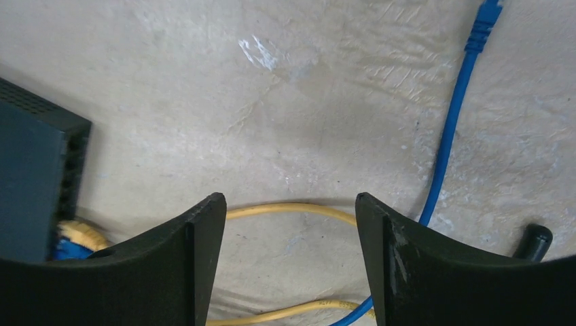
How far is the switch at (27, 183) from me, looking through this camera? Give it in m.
Looks like 0.200 metres.
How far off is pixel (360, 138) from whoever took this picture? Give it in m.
Approximately 0.184 metres.
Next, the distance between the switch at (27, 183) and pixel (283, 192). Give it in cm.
roughly 17.6 centimetres
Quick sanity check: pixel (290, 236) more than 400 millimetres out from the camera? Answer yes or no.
no
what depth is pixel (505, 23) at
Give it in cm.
Pixel (505, 23) sits about 15.2 centimetres away.
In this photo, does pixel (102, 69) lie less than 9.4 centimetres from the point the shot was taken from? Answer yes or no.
no
